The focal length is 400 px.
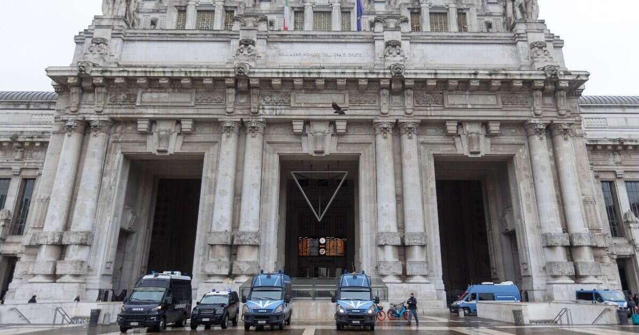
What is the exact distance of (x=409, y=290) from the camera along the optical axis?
867 inches

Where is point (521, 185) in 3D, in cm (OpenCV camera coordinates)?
(1290, 114, 2536)

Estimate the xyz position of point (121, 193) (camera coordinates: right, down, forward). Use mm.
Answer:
(-12928, 1723, 25969)

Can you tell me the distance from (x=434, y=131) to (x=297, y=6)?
20.9m

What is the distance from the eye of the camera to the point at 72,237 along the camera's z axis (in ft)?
75.1

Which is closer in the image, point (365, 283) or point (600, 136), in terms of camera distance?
point (365, 283)

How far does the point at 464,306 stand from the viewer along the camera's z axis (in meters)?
24.0

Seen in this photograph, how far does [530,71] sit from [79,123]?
2913 centimetres

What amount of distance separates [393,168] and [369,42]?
9.30 meters

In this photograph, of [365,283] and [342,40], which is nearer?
[365,283]

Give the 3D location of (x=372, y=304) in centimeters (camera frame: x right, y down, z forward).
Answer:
(198, 515, 1488)

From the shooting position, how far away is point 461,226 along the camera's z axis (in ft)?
131

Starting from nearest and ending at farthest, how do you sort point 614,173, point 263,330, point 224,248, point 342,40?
1. point 263,330
2. point 224,248
3. point 342,40
4. point 614,173

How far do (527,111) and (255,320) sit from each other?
21.8 m

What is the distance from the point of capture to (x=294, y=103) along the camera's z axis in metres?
26.1

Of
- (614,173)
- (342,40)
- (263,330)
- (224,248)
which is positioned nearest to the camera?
(263,330)

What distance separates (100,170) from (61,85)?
21.8 feet

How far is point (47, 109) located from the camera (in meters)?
39.8

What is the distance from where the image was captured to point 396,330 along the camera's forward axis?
14.4 meters

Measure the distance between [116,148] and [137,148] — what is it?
4.36 feet

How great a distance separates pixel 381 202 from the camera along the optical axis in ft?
78.8

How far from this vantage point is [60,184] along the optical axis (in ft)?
79.3
